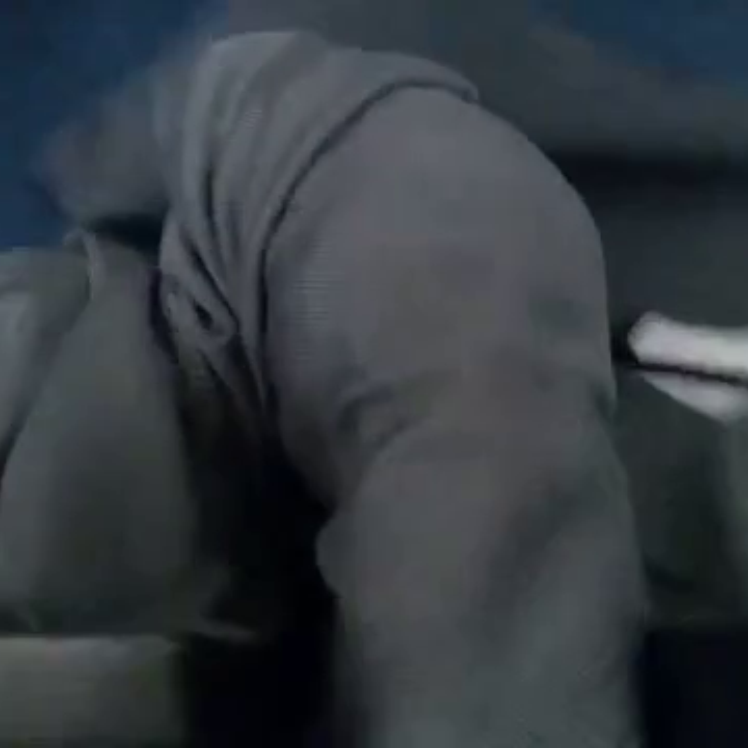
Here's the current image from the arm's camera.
Query: the dark grey garment @ [433, 356] less than 0.092m from the end effector fingertips
(Y/N)
Result: Y.
